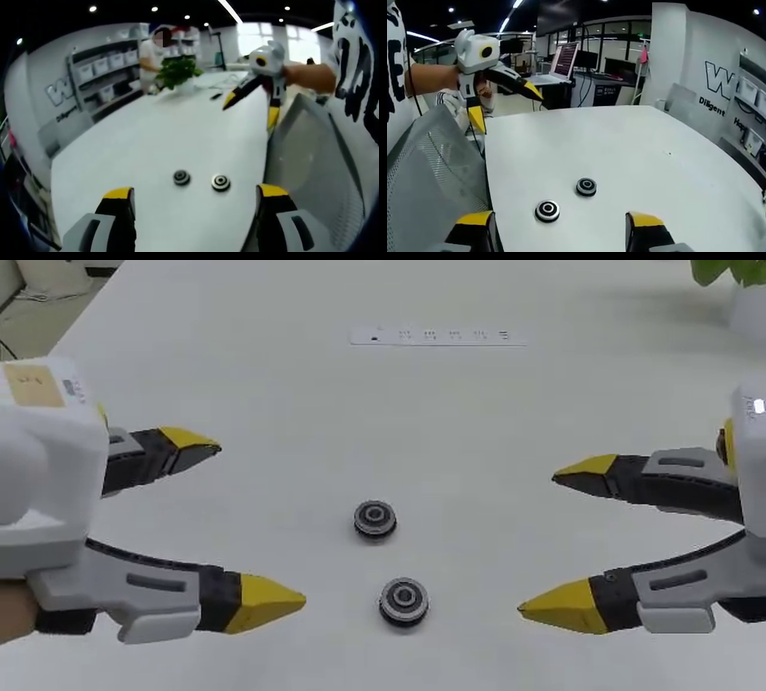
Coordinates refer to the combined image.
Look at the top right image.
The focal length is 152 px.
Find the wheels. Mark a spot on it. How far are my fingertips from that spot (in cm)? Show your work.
Where the fingertips would meet: pixel (559, 212), depth ~ 12.5 cm
Wheels: pixel (547, 211), depth ~ 24.4 cm
Forward = object depth - fingertip depth = 24.4 - 12.5 = 11.9 cm
Right of the fingertips ~ -1.7 cm
Down from the fingertips ~ 5.6 cm
Distance = sqrt(forward**2 + right**2 + down**2) = sqrt(11.9**2 + (-1.7)**2 + 5.6**2) = 13.3 cm
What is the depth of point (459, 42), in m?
0.182
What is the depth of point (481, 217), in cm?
8.7
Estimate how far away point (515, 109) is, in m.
2.654
